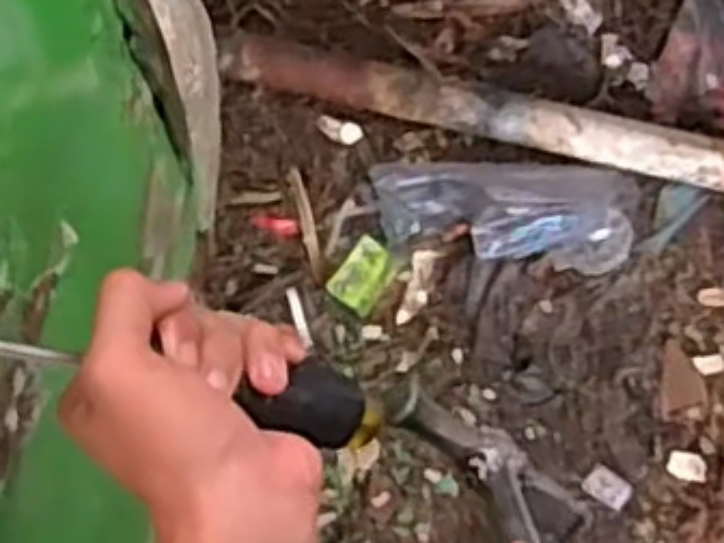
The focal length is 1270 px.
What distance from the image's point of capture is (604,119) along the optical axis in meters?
1.39

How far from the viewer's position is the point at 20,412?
512 millimetres

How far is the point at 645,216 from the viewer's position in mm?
1422

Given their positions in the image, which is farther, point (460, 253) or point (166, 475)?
point (460, 253)

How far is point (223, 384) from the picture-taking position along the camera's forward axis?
1.461 feet

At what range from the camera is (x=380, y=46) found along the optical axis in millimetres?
1457

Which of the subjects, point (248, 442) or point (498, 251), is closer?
point (248, 442)

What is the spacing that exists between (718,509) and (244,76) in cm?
70.5

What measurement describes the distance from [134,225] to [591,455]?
89.2cm

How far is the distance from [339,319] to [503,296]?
18.6 cm

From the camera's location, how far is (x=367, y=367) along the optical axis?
55.89 inches

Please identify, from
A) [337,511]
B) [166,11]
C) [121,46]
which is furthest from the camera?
[337,511]

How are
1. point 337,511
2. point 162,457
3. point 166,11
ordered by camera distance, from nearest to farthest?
point 162,457 → point 166,11 → point 337,511

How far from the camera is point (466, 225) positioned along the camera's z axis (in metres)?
1.44

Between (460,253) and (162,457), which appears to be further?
(460,253)

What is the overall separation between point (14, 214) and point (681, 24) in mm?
1109

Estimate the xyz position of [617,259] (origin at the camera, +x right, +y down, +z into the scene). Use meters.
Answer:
(0.287, -0.013, 1.424)

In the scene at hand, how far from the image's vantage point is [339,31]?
1.46m

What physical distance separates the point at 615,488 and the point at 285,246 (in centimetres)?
45.4

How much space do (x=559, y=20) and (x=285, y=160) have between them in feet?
1.15

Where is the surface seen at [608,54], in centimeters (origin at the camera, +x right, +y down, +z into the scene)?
(28.0, -24.6, 143.3)

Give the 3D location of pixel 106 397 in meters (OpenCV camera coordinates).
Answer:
(-0.084, 0.041, 0.417)

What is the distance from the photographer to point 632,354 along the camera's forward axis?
4.658 ft
